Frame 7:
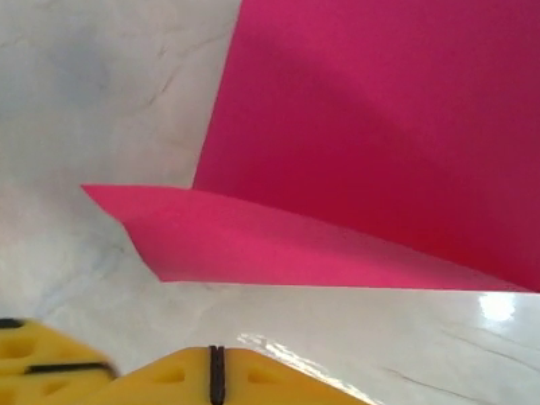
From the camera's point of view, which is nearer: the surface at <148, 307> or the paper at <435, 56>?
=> The paper at <435, 56>.
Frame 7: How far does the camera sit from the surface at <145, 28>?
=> 16.7 cm.
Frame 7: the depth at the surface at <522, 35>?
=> 10.2 cm.
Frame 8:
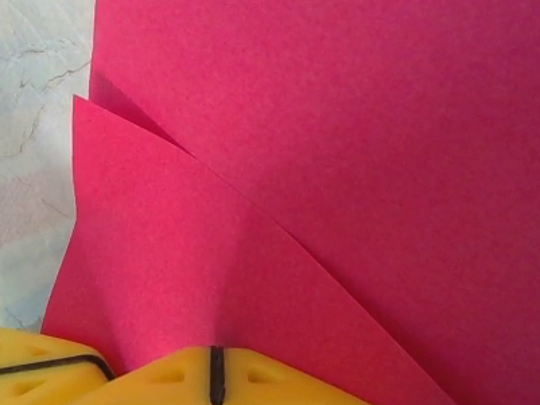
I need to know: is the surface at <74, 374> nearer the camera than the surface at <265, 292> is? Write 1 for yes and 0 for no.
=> 0
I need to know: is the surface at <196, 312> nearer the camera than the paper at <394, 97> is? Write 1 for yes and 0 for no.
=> 0
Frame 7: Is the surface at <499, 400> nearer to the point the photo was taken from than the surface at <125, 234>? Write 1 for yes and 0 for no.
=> 1
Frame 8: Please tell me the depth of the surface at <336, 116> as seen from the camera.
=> 6.4 cm.
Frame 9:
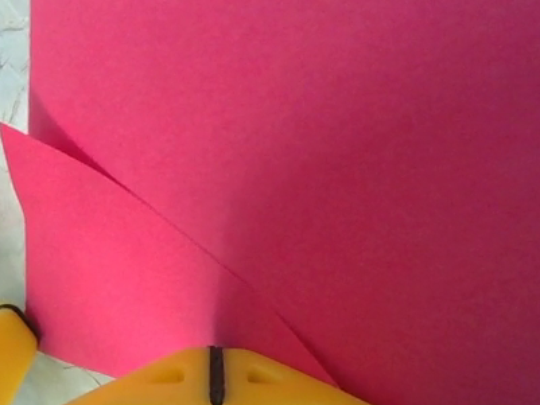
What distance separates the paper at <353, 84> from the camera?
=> 6.0 cm.
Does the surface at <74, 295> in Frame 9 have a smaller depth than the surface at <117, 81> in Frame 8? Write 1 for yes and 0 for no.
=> 0
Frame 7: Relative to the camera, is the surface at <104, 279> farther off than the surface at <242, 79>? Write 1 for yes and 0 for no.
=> 1
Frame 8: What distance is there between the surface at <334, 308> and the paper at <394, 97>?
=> 3.0 cm.
